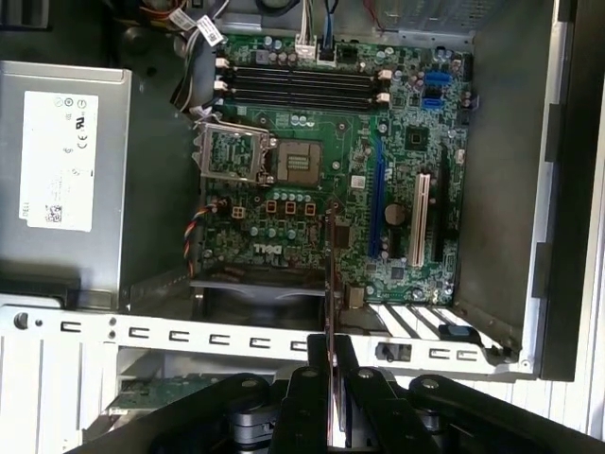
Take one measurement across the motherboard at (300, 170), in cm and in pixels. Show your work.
Real size ~ 24.4 cm
Endpoints: (200, 164), (463, 180)
Apparent size = sqrt((463 - 200)**2 + (180 - 164)**2) = 263 px
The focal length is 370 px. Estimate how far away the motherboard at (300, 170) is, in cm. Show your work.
Depth = focal length * real size / apparent size = 370 * 24.4 / 263 = 34.3 cm
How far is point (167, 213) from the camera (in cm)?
28.4
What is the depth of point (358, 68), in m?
0.346
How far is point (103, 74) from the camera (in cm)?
21.3
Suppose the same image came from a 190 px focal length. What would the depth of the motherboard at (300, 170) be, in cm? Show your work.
Depth = focal length * real size / apparent size = 190 * 24.4 / 263 = 17.6 cm
